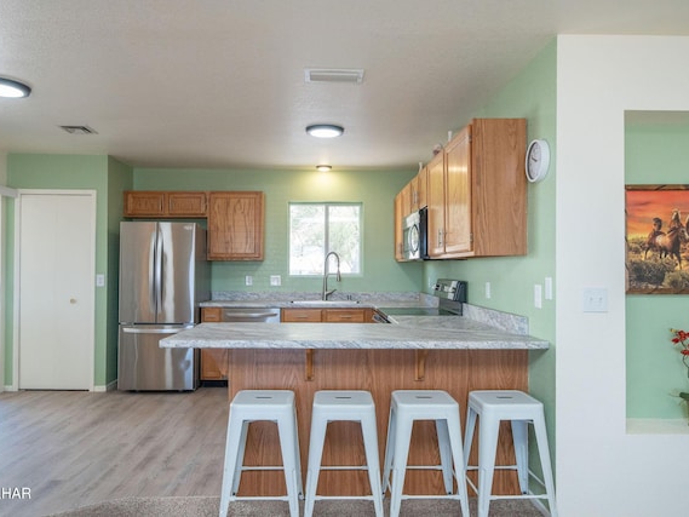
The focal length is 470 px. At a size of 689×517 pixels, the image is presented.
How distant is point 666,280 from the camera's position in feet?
7.91

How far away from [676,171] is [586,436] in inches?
56.7

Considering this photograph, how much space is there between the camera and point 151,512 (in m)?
2.33

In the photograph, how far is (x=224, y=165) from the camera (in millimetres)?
5156

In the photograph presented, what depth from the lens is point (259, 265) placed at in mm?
5435

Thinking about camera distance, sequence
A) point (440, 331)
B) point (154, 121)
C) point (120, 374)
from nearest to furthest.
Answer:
point (440, 331) → point (154, 121) → point (120, 374)

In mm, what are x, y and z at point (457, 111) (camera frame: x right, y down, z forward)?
(817, -1065, 3405)

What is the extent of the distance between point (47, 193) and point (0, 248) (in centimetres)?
70

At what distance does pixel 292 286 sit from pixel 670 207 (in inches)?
151

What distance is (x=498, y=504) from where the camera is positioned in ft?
8.18

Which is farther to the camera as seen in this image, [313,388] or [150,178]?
[150,178]

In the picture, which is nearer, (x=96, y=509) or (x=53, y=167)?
(x=96, y=509)

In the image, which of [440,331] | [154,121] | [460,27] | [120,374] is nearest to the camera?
[460,27]

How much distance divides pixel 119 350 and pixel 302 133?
287cm

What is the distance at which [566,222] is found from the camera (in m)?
2.25

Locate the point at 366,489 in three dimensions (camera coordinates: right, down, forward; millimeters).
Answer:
(117, 1249, 2516)

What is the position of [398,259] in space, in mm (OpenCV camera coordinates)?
(594, 13, 5108)

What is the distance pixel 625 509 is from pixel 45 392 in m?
4.86

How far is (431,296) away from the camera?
16.0ft

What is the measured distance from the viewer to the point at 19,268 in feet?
15.1

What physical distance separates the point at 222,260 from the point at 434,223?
2875 mm

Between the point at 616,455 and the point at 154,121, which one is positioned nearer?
the point at 616,455

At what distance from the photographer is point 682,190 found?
7.97 ft
